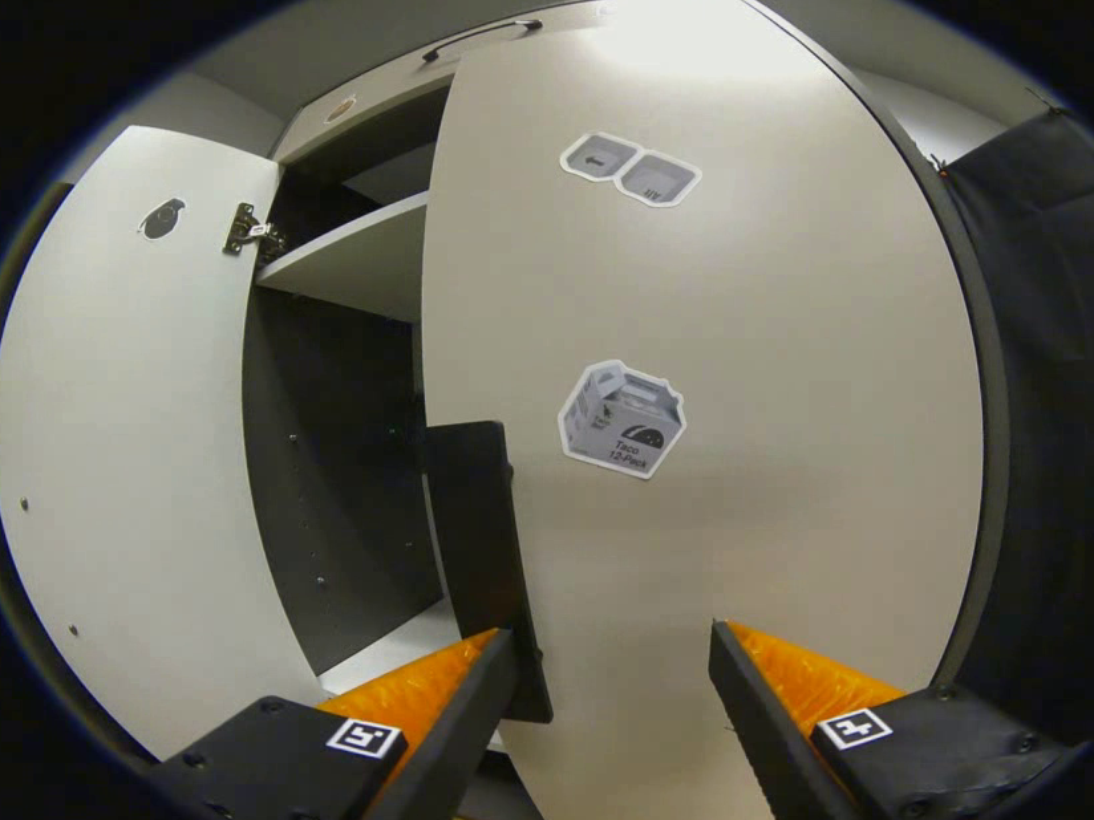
- I'd like to know the width of the sticker at [622, 417]. (in centimeters) Tell me briefly.
- Probably around 4.2 centimetres.
- I'd like the distance from the camera to the sticker at [622, 417]. (in centimeters) Tell me briefly.
- Estimated at 15.6 centimetres.
- Can you tell how far the handle at [483, 553] is from the camera? (in centimeters) Answer in a sentence.
- It's 13.6 centimetres away.
